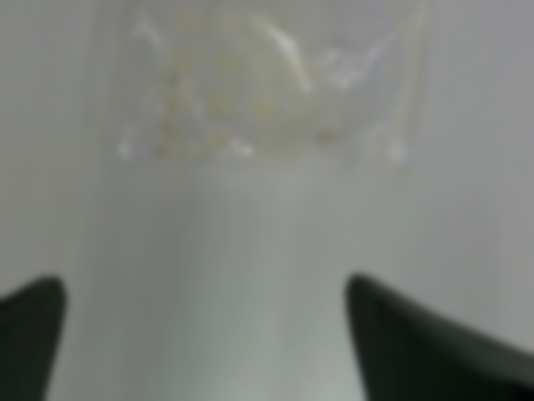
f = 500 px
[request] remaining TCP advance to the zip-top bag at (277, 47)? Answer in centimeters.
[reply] 37.0cm.
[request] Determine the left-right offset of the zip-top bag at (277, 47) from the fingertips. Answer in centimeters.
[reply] 7.1cm right.
